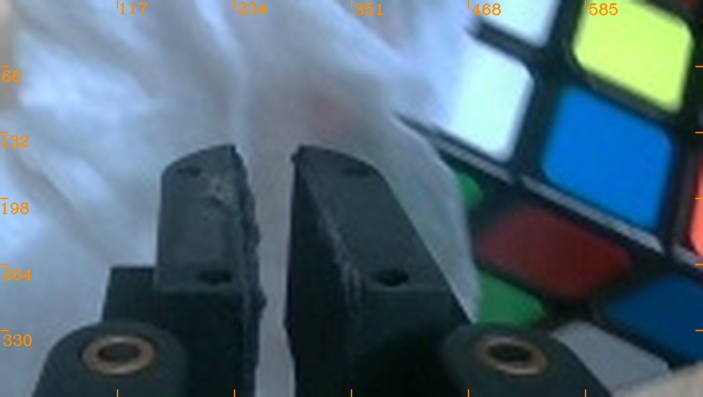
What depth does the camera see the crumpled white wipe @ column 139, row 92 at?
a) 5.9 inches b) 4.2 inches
b
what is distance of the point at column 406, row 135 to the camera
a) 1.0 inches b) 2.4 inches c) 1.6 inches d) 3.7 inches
d
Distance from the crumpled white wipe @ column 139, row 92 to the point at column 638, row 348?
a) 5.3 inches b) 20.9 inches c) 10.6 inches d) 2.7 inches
d
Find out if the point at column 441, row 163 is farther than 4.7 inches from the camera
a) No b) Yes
a
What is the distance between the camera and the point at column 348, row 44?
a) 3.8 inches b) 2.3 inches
a
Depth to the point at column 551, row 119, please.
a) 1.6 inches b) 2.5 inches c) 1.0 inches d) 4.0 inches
d
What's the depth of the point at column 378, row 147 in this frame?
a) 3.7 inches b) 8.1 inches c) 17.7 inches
a
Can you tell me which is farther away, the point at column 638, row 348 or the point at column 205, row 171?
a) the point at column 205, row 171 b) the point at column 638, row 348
b
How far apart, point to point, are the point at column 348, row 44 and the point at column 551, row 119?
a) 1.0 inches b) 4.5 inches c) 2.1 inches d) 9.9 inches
a
